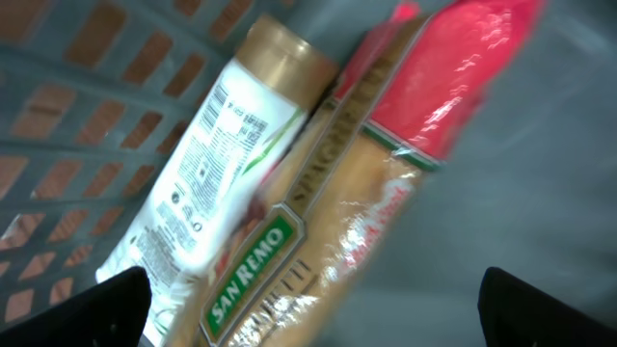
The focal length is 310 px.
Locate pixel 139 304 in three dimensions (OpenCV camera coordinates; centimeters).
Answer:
(-4.7, 3.6, 8.6)

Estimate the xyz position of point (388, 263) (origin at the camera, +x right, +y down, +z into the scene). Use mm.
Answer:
(46, 52, 183)

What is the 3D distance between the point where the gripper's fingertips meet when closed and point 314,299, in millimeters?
42

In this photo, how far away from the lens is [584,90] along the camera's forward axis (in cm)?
15.3

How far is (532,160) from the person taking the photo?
0.16 m

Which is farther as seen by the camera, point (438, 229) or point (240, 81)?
point (438, 229)

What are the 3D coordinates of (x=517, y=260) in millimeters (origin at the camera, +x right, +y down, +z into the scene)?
(110, 46, 165)

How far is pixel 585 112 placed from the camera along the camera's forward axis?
15.3cm

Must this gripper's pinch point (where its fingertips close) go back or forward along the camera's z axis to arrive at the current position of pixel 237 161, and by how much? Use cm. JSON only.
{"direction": "forward", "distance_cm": 6.5}

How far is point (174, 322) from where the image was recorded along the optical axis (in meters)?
0.19

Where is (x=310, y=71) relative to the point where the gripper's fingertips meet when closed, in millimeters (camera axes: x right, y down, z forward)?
(2, -82, 53)

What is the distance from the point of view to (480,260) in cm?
17.0

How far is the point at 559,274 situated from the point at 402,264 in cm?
7.8

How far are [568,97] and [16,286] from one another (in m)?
0.31

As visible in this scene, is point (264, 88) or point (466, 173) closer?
point (264, 88)

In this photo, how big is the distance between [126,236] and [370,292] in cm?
15.6

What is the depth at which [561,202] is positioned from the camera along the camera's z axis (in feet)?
0.52

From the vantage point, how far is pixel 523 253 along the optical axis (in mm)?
164

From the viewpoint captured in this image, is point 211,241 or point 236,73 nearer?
point 236,73

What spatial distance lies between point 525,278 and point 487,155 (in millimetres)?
68

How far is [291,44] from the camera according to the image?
145 mm

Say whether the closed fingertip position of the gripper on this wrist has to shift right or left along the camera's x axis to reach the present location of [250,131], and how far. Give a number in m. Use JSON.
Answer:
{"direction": "left", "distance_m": 0.028}

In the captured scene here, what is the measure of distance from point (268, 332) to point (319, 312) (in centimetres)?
2.5

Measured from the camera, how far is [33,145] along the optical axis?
0.12m

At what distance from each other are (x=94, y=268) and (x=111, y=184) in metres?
0.08
